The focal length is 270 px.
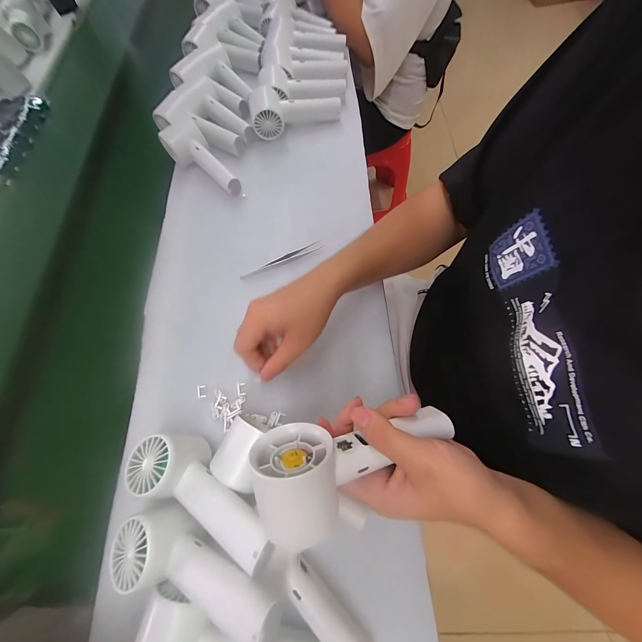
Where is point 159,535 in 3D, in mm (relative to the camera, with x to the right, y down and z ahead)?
(-140, 187, 235)

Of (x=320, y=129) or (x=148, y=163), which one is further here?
(x=148, y=163)

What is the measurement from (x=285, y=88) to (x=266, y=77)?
4.1 centimetres

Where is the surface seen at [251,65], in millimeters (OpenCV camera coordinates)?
(-137, -506, 534)

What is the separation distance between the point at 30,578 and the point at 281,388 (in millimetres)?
332

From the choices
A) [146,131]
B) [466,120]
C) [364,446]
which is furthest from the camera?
[466,120]

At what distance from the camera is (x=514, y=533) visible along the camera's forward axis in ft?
0.61

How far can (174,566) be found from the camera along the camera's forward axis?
0.22m

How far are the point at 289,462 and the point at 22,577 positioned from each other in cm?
36.6

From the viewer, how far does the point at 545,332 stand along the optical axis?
0.728ft

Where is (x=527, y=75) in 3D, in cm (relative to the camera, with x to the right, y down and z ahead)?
(132.1, -157.1, 172.3)

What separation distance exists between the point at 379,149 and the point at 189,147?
62.9 centimetres

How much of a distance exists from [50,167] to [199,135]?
0.39 meters

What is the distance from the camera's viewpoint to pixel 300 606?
23.0 cm

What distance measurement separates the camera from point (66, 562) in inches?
12.07

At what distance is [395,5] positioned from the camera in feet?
1.79

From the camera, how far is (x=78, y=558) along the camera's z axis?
31.3 cm

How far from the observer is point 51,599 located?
0.29m

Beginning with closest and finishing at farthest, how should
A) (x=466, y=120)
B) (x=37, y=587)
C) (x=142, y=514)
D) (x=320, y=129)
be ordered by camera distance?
(x=142, y=514), (x=37, y=587), (x=320, y=129), (x=466, y=120)

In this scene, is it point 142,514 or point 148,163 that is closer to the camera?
point 142,514

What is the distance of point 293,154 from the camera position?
0.47 meters

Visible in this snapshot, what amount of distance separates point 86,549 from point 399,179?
49.66 inches
